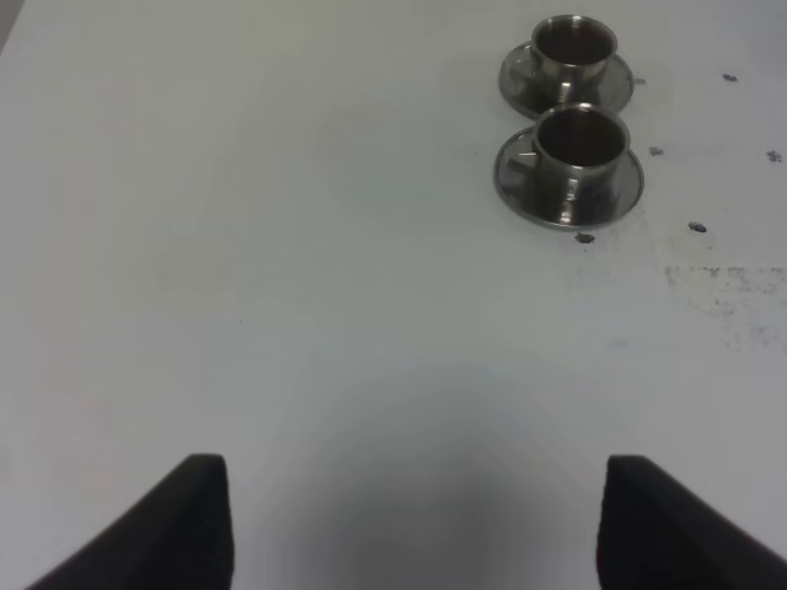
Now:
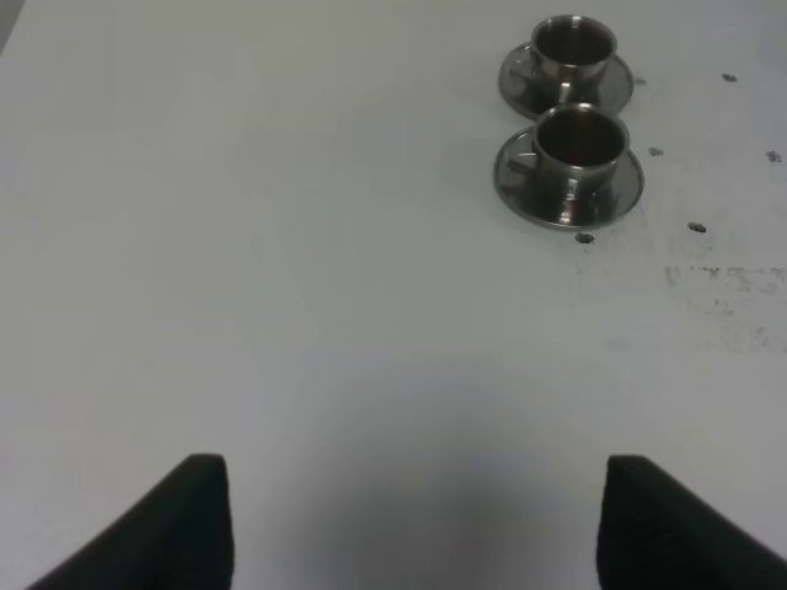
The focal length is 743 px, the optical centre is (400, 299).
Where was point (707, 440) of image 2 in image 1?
[708, 440]
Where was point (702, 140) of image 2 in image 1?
[702, 140]
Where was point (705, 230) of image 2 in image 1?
[705, 230]
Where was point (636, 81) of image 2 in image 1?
[636, 81]
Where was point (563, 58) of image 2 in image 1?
[564, 58]
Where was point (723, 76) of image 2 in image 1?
[723, 76]
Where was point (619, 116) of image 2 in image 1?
[619, 115]
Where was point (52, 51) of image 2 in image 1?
[51, 50]
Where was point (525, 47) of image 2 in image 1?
[525, 46]
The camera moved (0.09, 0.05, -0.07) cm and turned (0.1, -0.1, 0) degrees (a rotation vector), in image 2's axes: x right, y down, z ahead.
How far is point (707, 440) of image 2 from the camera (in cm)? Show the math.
Same point in image 1: (708, 440)
Lens distortion: small
With the camera's turn undone = (708, 440) rotated by (-0.1, 0.1, 0) degrees = (710, 441)
Parallax in x = 710 - 707 = 3 px, too small to triangulate
Estimated depth: about 37.7 cm
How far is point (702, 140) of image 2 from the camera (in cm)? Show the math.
Same point in image 1: (702, 140)
Lens distortion: small
With the camera's turn undone = (702, 140) rotated by (-0.1, 0.1, 0) degrees = (703, 141)
Parallax in x = 703 - 702 = 1 px, too small to triangulate
Estimated depth: about 50.3 cm
